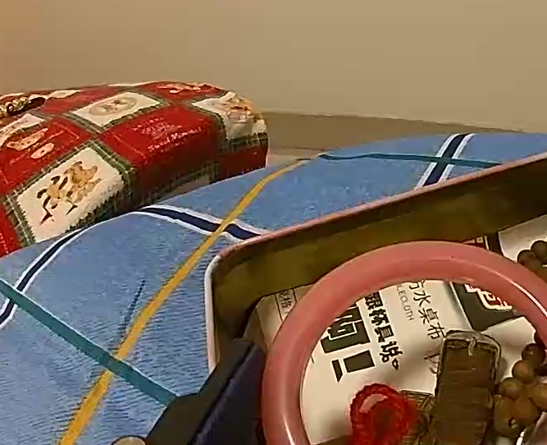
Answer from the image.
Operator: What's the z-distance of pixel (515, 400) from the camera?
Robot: 0.122 meters
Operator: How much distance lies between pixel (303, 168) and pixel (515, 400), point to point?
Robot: 0.164 meters
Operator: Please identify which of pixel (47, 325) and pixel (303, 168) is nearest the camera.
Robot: pixel (47, 325)
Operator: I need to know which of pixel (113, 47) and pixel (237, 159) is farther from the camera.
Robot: pixel (113, 47)
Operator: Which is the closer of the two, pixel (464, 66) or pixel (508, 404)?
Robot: pixel (508, 404)
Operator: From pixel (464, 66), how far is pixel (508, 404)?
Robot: 1.155 meters
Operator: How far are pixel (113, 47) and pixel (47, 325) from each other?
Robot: 1.559 meters
